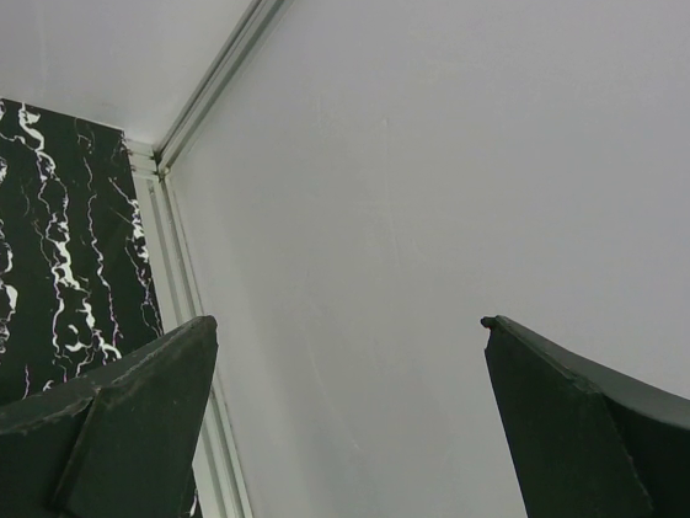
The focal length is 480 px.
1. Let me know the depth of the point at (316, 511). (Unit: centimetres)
The camera is 49.7cm from the point at (316, 511).
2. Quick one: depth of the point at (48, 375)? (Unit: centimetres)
46.2cm or so.
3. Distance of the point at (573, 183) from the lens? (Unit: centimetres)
34.3cm from the camera.
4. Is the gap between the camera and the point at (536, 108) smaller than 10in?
No
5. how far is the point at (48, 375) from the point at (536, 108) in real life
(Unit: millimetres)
Roughly 497mm in a straight line.
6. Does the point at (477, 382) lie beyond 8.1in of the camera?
Yes
